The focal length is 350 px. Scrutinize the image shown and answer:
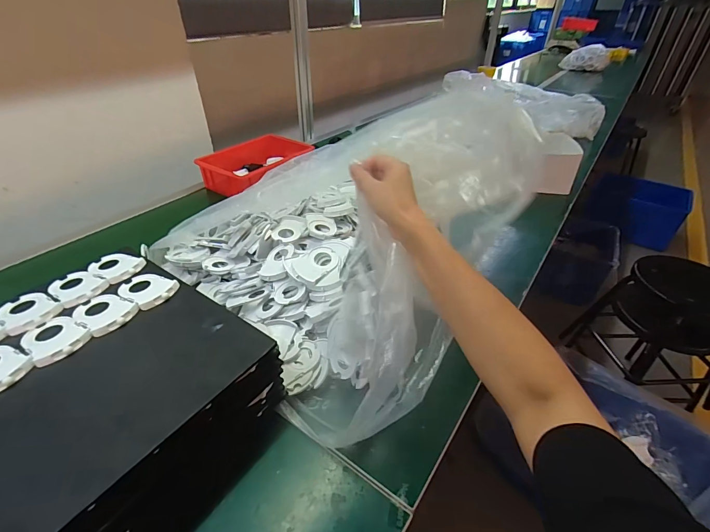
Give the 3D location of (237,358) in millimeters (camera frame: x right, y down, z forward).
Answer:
(-136, 107, 410)

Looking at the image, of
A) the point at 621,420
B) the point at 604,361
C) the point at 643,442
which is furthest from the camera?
the point at 604,361

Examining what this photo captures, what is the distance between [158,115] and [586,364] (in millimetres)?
1608

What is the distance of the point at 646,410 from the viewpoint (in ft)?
3.358

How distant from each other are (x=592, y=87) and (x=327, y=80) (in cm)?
160.1

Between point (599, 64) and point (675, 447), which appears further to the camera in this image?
point (599, 64)

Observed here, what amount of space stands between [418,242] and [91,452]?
0.369 metres

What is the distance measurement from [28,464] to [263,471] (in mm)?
221

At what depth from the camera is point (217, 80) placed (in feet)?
5.214

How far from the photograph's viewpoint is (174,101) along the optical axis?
1175 mm

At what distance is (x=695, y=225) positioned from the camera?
180.0 cm

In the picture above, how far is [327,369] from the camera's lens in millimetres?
503

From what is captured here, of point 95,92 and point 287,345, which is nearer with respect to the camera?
point 287,345

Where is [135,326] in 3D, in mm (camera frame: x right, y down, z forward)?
(-277, 76, 447)

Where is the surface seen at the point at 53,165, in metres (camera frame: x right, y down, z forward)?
(-0.867, -0.288, 1.022)

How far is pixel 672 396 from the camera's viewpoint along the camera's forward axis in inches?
47.37

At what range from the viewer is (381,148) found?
0.599 m

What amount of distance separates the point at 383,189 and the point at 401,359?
7.81 inches

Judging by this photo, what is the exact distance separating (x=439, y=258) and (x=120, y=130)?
3.902 ft

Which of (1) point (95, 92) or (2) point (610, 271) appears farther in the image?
(2) point (610, 271)

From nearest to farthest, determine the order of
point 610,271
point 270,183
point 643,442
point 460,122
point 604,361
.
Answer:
1. point 460,122
2. point 270,183
3. point 643,442
4. point 604,361
5. point 610,271

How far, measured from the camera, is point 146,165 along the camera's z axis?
3.897ft

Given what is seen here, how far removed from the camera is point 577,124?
124.4 cm
